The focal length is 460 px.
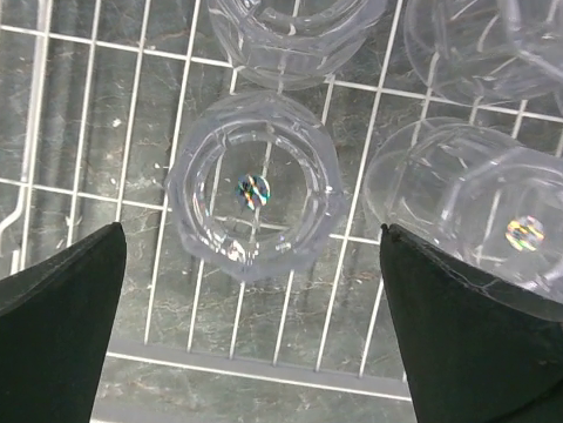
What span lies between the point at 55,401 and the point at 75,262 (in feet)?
0.100

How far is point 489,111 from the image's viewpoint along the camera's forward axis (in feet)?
0.975

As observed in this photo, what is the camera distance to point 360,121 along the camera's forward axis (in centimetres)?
29.5

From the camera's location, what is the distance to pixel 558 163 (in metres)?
0.172

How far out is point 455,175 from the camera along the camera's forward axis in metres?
0.179

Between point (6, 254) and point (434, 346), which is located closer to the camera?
point (434, 346)

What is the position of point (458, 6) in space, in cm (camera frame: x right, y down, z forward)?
(7.5, -8.8, 19.4)

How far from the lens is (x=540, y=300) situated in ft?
0.303

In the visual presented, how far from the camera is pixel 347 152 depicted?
11.80 inches

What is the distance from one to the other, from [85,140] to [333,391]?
0.247 meters

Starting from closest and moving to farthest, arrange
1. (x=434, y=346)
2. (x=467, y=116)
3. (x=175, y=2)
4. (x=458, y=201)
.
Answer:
(x=434, y=346), (x=458, y=201), (x=175, y=2), (x=467, y=116)

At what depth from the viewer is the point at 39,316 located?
3.52 inches

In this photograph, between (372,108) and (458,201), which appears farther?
(372,108)

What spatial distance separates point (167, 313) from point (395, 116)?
204 mm

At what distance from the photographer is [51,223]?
303 millimetres

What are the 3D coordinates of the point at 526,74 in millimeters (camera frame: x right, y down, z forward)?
(93, -52, 176)

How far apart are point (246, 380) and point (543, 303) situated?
10.88 inches

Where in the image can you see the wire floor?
[59, 34]
